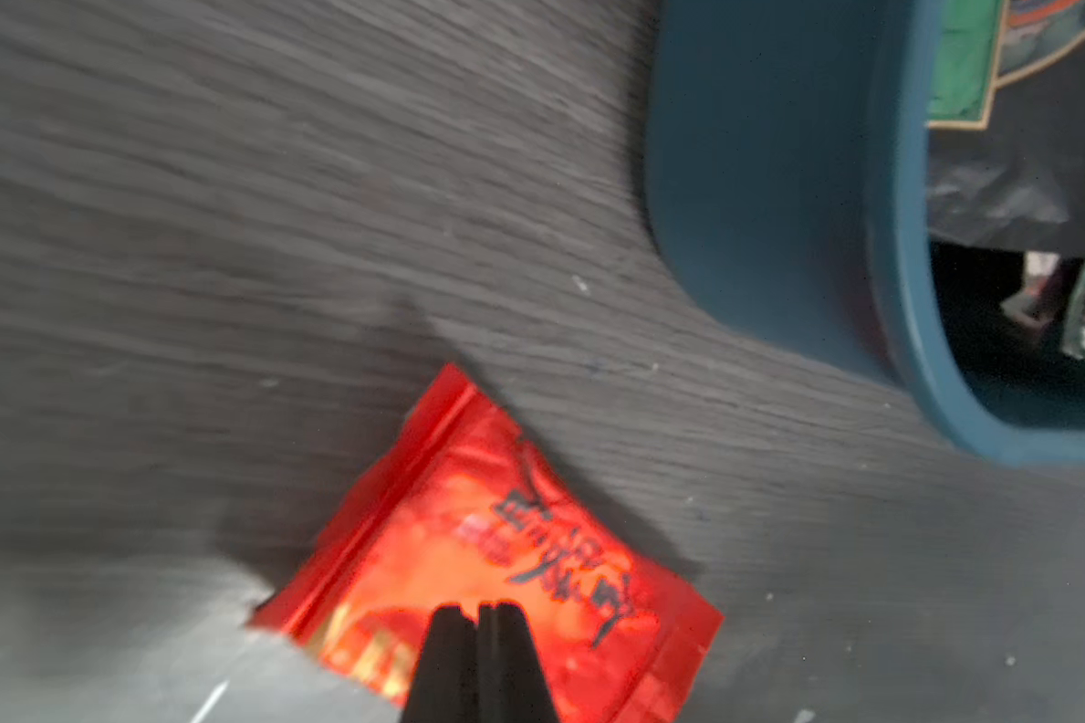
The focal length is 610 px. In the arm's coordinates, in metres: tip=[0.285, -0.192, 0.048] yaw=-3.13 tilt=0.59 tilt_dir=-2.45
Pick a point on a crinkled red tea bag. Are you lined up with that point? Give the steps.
Crinkled red tea bag: pixel (458, 524)
Going straight down, the gripper lands at: (411, 583)
Gap right in the image ≈ 0.010 m
Gap up in the image ≈ 0.009 m
Image right, in the arm's axes = (cos(yaw), sin(yaw)) = (cos(-3.13), sin(-3.13)) = (-1.000, -0.012)
Image up, in the arm's axes = (-sin(yaw), cos(yaw)) = (0.012, -1.000)
Move = gap right × image right + gap up × image up = 0.010 × (-1.000, -0.012) + 0.009 × (0.012, -1.000) = (-0.010, -0.009) m
Goal = tip + move = (0.285, -0.192) + (-0.010, -0.009) = (0.275, -0.201) m
Distance to move = √((-0.010)² + (-0.009)²) = 0.013 m
Lined up (within 0.02 m)? 0.013 < 0.02, so yes
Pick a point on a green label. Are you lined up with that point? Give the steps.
Green label: pixel (963, 86)
Going straight down, the gripper lands at: (411, 583)
Gap right in the image ≈ 0.096 m
Gap up in the image ≈ 0.085 m
Image right, in the arm's axes = (cos(yaw), sin(yaw)) = (cos(-3.13), sin(-3.13)) = (-1.000, -0.012)
Image up, in the arm's axes = (-sin(yaw), cos(yaw)) = (0.012, -1.000)
Move = gap right × image right + gap up × image up = 0.096 × (-1.000, -0.012) + 0.085 × (0.012, -1.000) = (-0.095, -0.086) m
Goal = tip + move = (0.285, -0.192) + (-0.095, -0.086) = (0.190, -0.278) m
Distance to move = √((-0.095)² + (-0.086)²) = 0.128 m
Lined up (within 0.02 m)? 0.128 ≥ 0.02, so no
